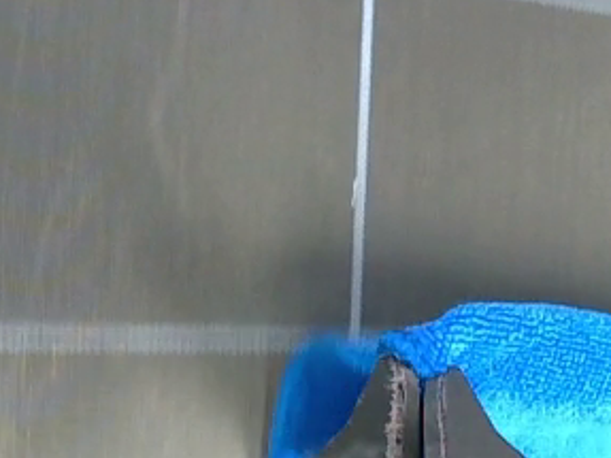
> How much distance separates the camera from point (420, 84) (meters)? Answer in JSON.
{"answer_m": 0.247}
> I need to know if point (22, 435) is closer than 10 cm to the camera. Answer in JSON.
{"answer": false}
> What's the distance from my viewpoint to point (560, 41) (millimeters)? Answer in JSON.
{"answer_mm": 257}
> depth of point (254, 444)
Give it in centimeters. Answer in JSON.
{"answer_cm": 23.2}
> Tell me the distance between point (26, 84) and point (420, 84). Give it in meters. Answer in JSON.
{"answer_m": 0.105}
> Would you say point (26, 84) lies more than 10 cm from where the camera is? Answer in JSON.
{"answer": true}
